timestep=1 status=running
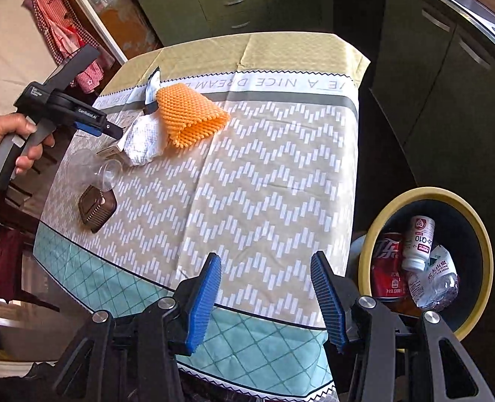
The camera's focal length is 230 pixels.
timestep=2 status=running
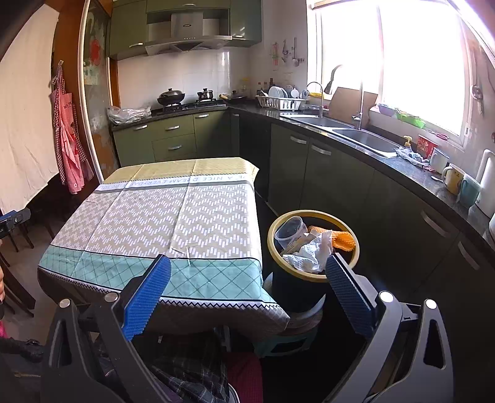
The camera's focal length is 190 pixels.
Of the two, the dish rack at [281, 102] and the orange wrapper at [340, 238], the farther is the dish rack.
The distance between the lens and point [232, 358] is 36.9 cm.
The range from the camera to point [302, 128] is 92.4 cm.
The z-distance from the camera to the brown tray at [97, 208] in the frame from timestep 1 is 28.7 cm.
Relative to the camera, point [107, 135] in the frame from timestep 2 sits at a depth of 143.3 cm.
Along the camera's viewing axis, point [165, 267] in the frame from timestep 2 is 10.4 cm out.
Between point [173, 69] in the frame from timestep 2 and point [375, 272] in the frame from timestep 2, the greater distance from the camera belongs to point [173, 69] in the frame from timestep 2.
